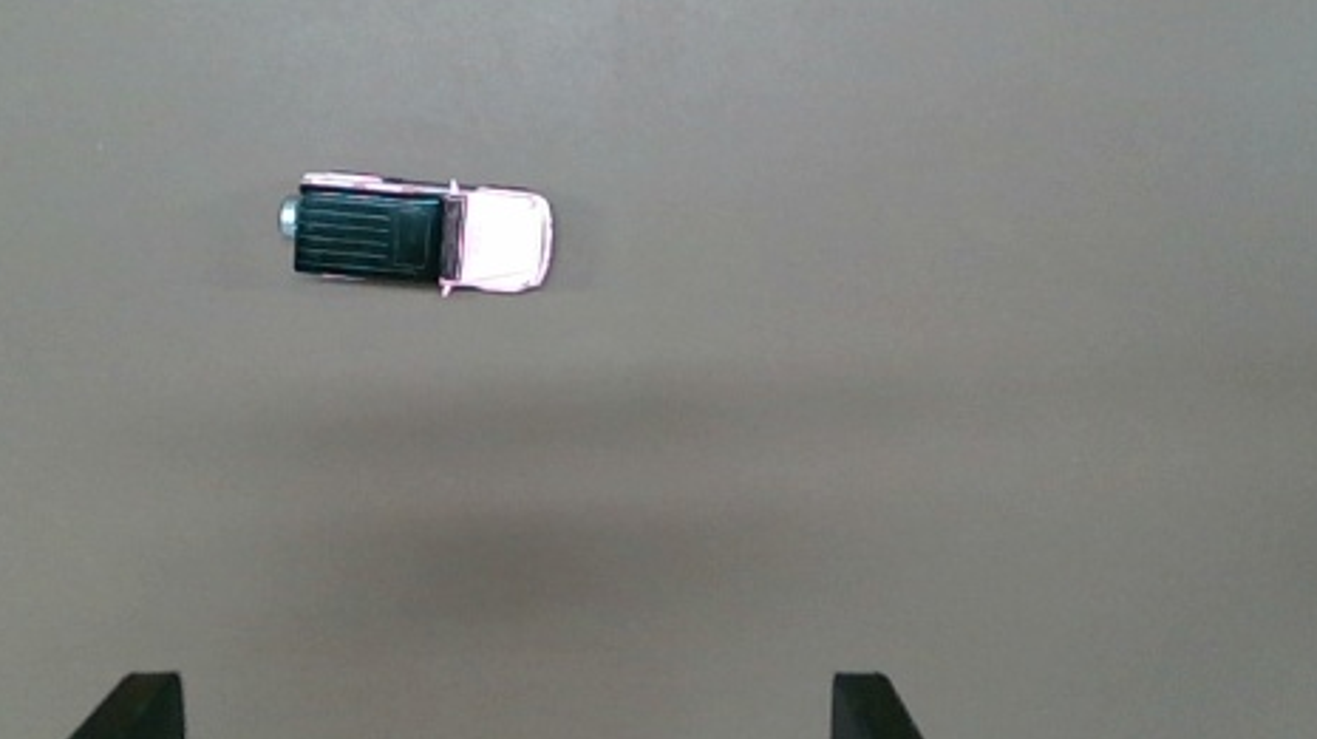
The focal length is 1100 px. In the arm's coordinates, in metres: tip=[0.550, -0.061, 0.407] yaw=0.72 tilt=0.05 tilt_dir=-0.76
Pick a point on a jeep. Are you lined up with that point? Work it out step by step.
Jeep: pixel (420, 233)
Going straight down, the gripper lands at: (558, 285)
Error right in the picture ≈ -0.064 m
Error up in the picture ≈ 0.033 m
Picture right, in the arm's axes = (cos(yaw), sin(yaw)) = (cos(0.72), sin(0.72)) = (0.752, 0.659)
Picture up, in the arm's axes = (-sin(yaw), cos(yaw)) = (-0.659, 0.752)
Move = error right * picture right + error up * picture up = -0.064 * (0.752, 0.659) + 0.033 * (-0.659, 0.752) = (-0.070, -0.017) m
New position = tip + move = (0.550, -0.061) + (-0.070, -0.017) = (0.480, -0.078) m
Distance to move = sqrt((-0.070)^2 + (-0.017)^2) = 0.072 m
Lined up (within 0.02 m)? 0.072 >= 0.02, so no
